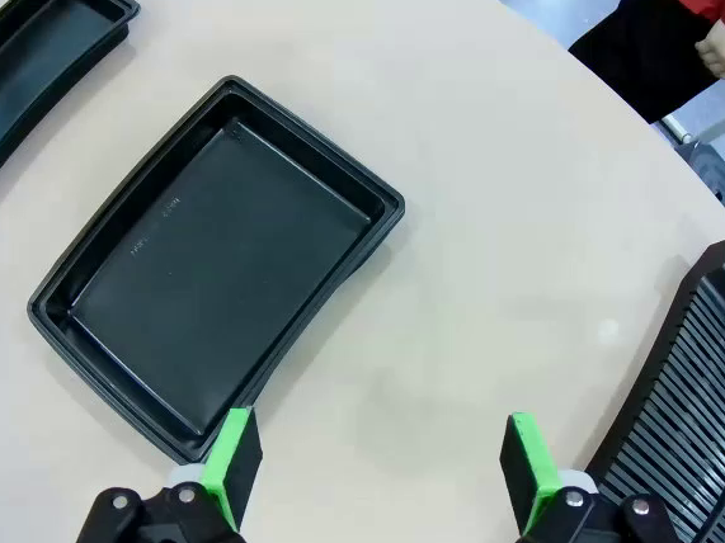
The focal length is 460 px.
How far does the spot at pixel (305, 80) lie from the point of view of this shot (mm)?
Depth: 294 mm.

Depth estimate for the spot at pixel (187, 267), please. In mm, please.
I'd say 259 mm.

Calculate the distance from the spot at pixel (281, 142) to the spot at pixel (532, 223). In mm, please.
Estimated: 173 mm.

